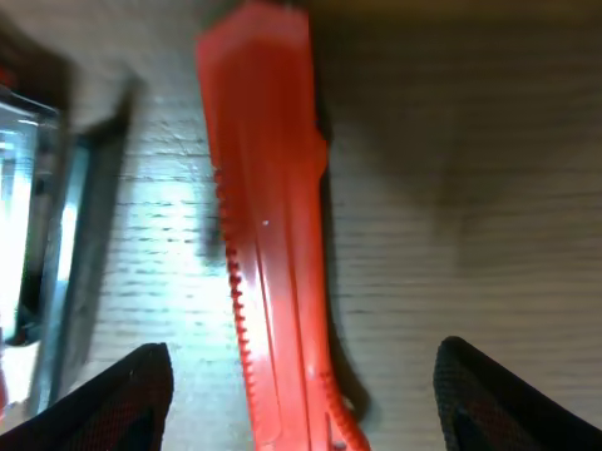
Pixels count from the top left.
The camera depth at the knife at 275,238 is 9.6 cm.
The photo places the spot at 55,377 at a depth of 11.3 cm.
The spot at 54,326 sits 10.7 cm from the camera.
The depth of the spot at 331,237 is 11.0 cm.
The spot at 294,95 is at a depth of 8.4 cm.
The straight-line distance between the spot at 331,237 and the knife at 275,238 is 2.0 cm.
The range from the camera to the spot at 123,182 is 10.5 cm.
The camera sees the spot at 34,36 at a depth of 9.0 cm.
